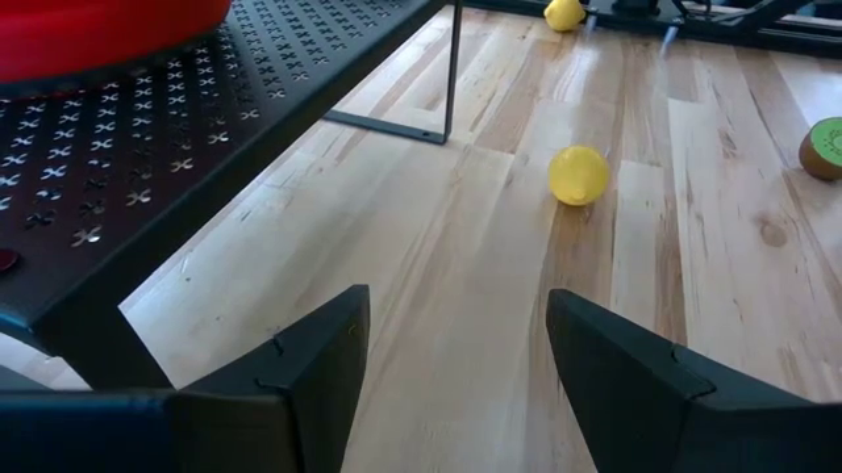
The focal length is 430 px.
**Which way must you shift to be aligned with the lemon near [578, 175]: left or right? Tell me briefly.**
Right!

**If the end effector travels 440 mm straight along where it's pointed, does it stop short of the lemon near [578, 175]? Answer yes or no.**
no

